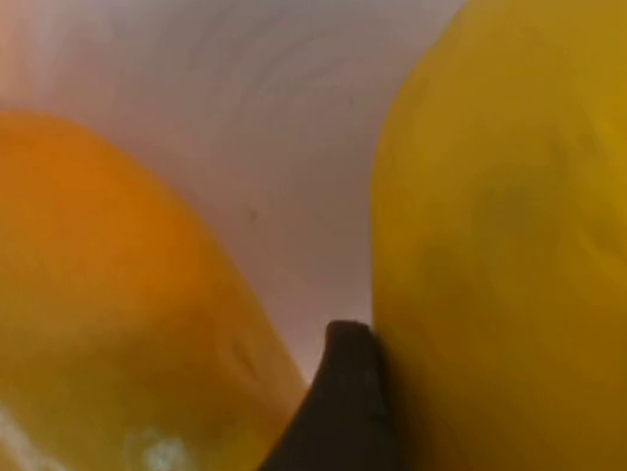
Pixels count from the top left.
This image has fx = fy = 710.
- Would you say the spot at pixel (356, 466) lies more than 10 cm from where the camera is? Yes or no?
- no
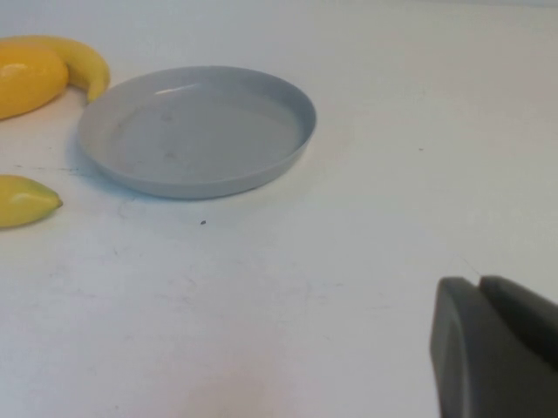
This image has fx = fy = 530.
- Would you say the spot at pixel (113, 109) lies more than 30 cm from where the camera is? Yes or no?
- yes
